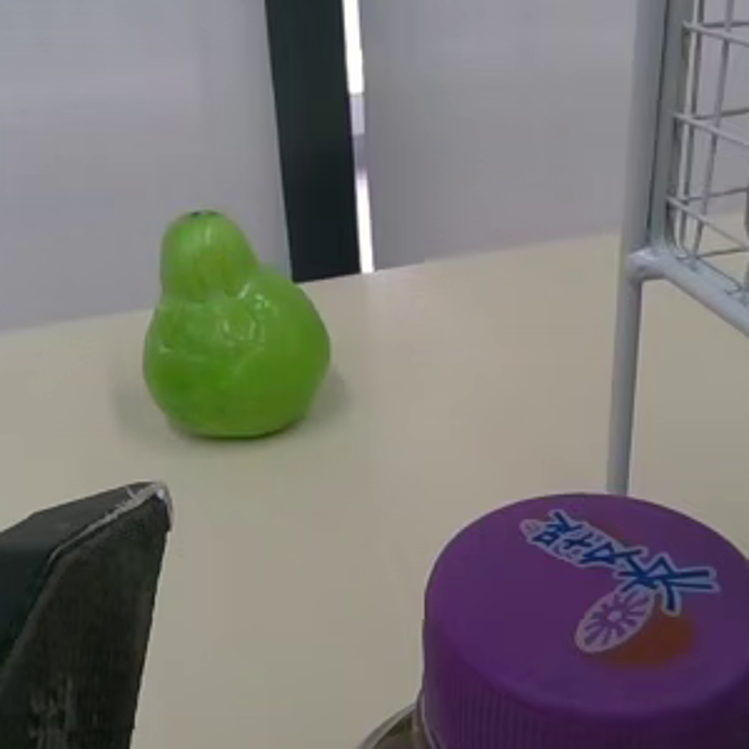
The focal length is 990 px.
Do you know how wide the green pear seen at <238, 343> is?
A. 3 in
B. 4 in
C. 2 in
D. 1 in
A
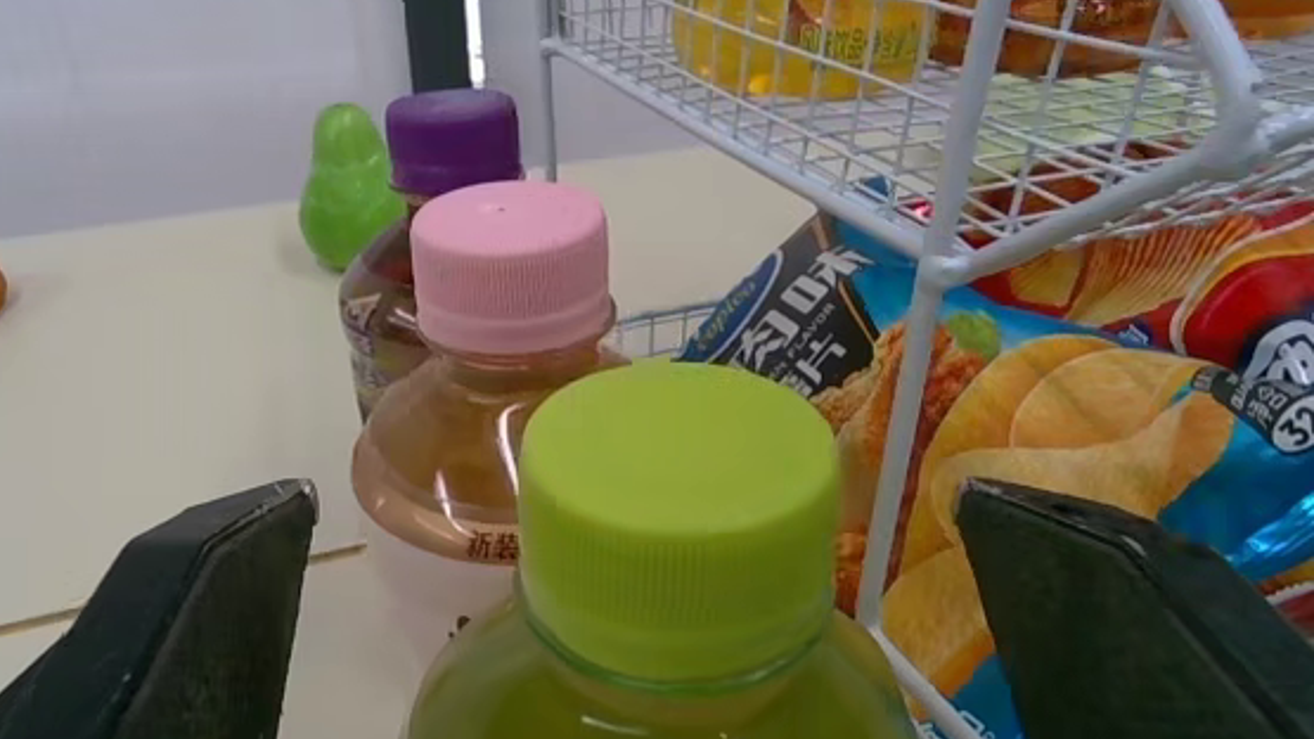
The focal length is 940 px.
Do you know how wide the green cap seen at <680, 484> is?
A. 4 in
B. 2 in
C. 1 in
C
